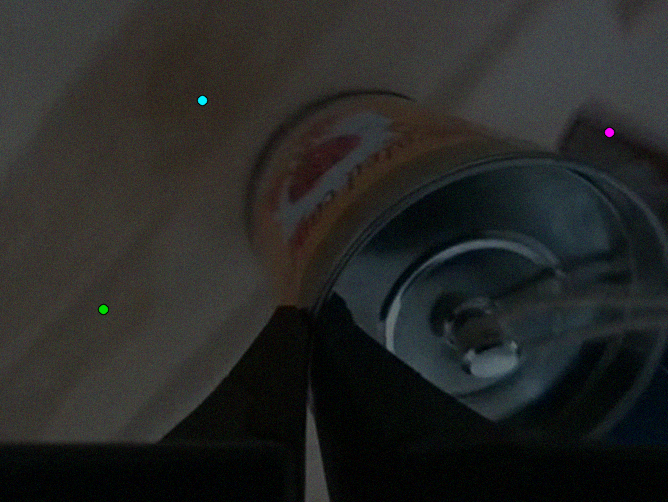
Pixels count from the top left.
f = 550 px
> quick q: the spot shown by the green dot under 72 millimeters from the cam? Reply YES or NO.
NO
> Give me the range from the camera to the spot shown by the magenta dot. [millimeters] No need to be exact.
227 millimeters
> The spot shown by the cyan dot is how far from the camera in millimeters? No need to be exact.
150 millimeters
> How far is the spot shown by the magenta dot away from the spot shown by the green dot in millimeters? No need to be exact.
200 millimeters
